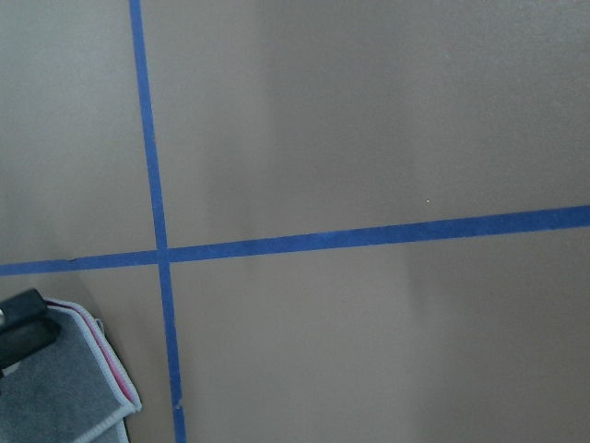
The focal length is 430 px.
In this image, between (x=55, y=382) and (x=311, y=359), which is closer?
(x=311, y=359)

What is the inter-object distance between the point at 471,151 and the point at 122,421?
307 millimetres

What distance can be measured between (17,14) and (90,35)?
9.7cm

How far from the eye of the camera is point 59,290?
355 mm

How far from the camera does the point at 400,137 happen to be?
0.778ft

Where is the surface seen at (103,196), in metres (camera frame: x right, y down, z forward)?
(-0.149, -0.018, 0.331)

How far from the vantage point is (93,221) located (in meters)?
0.34

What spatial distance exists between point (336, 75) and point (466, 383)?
0.614ft

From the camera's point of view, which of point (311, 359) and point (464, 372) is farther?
point (311, 359)

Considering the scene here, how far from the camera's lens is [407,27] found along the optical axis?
0.23m

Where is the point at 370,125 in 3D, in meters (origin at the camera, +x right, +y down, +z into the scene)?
(0.043, -0.054, 0.244)

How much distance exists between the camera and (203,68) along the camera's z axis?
290 millimetres

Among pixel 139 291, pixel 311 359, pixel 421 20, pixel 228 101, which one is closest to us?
pixel 421 20

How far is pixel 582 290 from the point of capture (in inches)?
8.02

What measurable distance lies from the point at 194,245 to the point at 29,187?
0.599 ft

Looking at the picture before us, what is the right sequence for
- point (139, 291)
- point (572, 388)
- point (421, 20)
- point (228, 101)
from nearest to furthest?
1. point (572, 388)
2. point (421, 20)
3. point (228, 101)
4. point (139, 291)

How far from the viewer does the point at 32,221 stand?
1.204 feet

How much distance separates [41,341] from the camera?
318mm

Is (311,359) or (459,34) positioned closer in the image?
(459,34)

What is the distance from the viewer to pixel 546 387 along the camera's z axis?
21.1cm

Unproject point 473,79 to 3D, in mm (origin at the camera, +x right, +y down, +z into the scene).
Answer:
(93, -73, 221)

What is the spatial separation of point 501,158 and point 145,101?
242 millimetres

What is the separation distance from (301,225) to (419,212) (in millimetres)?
71
